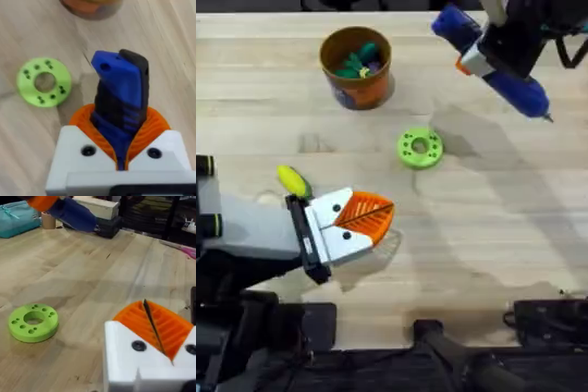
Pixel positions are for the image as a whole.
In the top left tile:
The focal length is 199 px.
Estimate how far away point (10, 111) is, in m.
0.342
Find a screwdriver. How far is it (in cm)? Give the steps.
Pixel: (119, 98)
Endpoints: (94, 109), (147, 110)
Size in pixels = √((147 - 94)² + (110 - 109)²) = 53 px
True size ≈ 4.4 cm
Depth = focal length · true size / size in pixels = 199 · 4.4 / 53 = 16.5 cm
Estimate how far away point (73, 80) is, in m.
0.376
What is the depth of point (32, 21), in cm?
34.6
